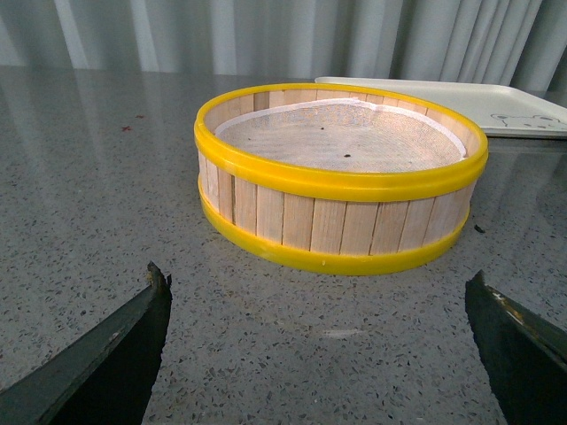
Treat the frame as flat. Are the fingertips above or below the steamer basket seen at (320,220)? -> below
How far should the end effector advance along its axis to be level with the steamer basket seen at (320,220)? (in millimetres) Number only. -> 95
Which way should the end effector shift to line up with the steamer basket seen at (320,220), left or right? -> right
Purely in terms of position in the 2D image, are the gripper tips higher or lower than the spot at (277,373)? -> higher
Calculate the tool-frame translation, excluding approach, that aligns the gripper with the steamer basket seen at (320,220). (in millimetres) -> 12 right, then 32 down
